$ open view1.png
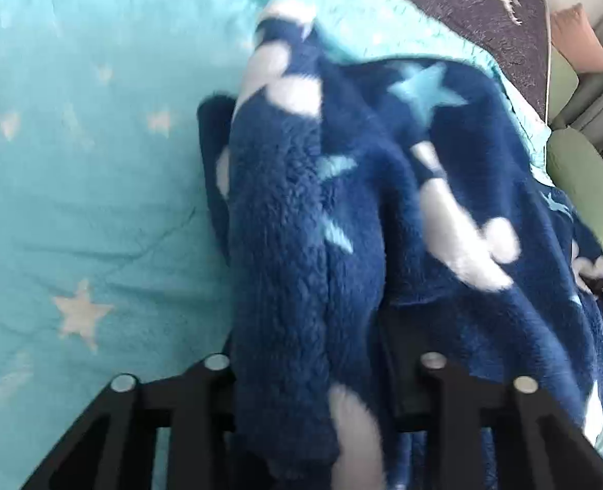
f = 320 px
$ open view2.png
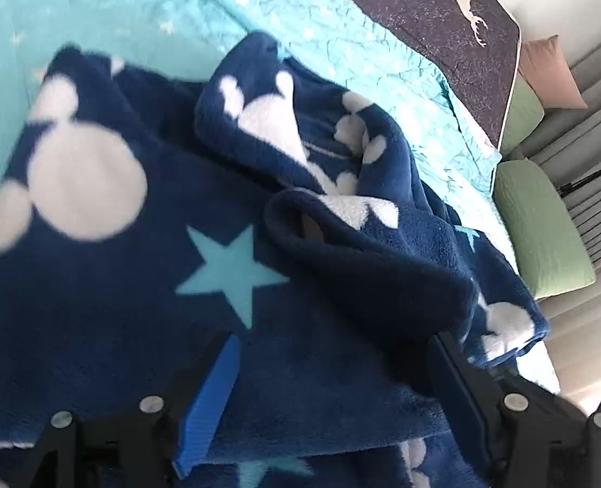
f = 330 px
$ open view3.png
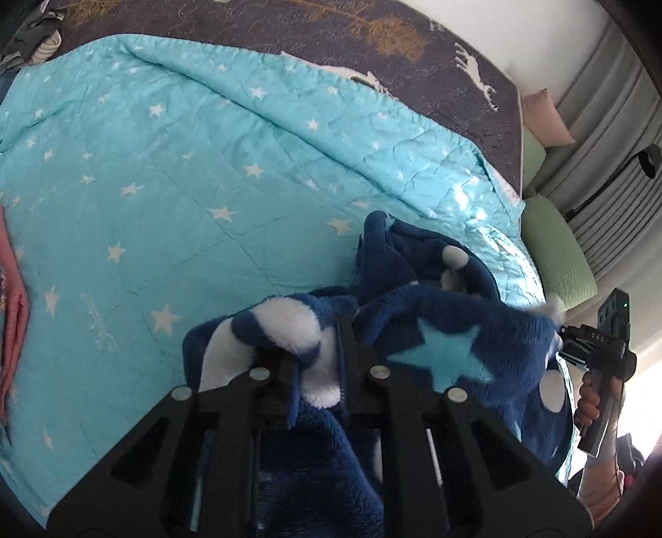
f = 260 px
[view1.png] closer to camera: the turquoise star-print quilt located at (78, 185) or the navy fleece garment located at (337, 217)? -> navy fleece garment
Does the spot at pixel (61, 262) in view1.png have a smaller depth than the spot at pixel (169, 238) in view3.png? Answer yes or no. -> yes
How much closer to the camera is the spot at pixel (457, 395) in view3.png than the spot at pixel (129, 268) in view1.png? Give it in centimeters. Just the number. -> 5.0
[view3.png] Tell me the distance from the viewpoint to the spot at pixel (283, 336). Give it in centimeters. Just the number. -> 9.0
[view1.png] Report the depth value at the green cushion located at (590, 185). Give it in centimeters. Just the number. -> 72.9
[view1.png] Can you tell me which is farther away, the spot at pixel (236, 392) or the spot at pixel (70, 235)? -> spot at pixel (70, 235)
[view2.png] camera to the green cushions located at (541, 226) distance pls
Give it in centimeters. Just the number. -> 87.0
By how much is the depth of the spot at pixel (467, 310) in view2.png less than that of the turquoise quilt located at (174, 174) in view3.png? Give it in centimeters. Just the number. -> 11.9
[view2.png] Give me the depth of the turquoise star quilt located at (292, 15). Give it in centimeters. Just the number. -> 44.6
